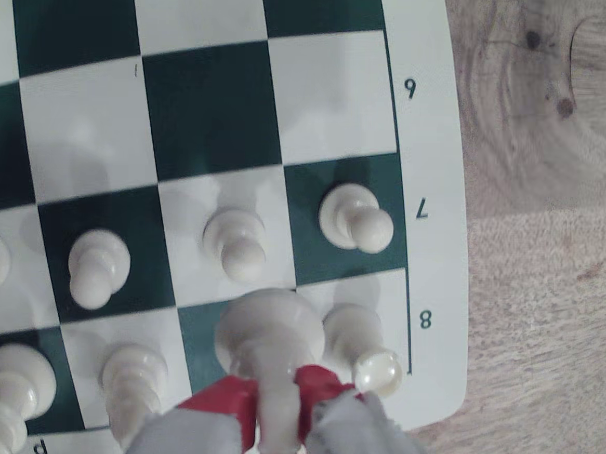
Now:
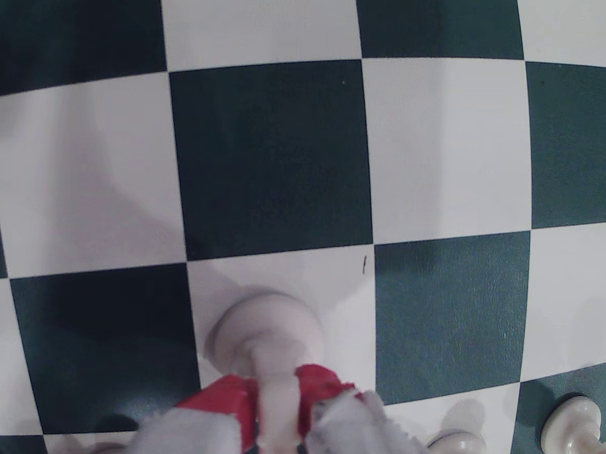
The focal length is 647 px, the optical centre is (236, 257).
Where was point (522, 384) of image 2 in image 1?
[291, 168]
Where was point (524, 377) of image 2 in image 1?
[291, 162]
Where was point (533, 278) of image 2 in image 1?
[281, 79]
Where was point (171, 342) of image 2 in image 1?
[13, 138]
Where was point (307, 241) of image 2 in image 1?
[99, 60]
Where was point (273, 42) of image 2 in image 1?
out of view
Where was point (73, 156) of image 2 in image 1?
out of view
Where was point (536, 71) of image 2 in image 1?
out of view
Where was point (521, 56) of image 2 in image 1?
out of view
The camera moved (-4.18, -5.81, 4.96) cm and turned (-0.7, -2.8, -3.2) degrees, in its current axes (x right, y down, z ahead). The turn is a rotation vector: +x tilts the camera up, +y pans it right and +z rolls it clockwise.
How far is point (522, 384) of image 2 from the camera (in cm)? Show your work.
Match in image 1: (291, 168)
Lens distortion: too large to triangulate
Estimated depth ~ 13.8 cm
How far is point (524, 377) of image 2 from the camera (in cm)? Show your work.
Match in image 1: (291, 162)
Lens distortion: too large to triangulate
Estimated depth ~ 13.7 cm
